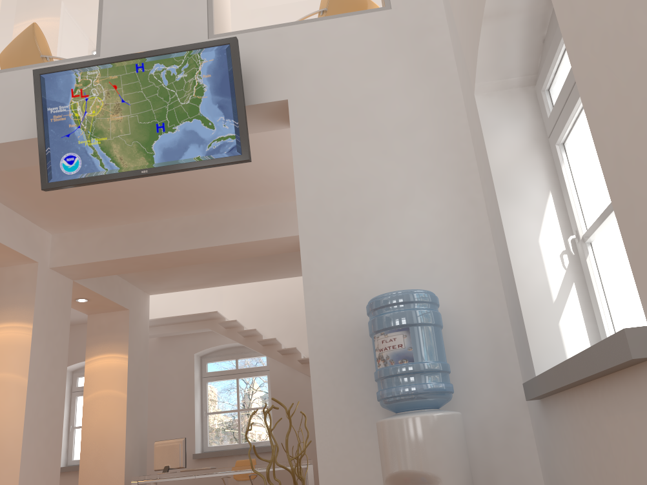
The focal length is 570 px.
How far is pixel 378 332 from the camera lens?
2.83 m

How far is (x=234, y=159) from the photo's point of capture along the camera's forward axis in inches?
142

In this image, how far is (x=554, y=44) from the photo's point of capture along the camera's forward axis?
282cm

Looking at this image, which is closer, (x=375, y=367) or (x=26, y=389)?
(x=375, y=367)

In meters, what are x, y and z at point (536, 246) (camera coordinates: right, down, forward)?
(1.10, 0.02, 2.94)

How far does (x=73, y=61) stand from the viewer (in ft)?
13.6

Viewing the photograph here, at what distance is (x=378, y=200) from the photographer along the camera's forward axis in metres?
3.47

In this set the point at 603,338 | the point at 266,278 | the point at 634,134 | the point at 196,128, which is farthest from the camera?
the point at 266,278

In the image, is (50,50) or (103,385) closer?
(50,50)

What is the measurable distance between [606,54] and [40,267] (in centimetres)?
607

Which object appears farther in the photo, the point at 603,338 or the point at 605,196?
the point at 605,196

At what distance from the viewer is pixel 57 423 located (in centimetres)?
613

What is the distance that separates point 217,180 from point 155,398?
5.50 meters

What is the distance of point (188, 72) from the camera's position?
370cm

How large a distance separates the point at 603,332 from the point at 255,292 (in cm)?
786

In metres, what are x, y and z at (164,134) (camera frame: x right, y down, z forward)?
(-1.02, -0.70, 3.68)

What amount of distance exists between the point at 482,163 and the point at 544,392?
144 cm

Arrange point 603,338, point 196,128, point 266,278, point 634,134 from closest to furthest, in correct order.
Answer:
point 634,134 → point 603,338 → point 196,128 → point 266,278

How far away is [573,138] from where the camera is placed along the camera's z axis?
10.2 ft

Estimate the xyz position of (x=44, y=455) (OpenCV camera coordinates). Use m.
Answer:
(-2.84, 2.17, 5.83)

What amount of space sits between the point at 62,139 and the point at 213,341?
6.62m

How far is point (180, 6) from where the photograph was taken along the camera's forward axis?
13.7ft

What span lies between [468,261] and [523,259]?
1.30ft
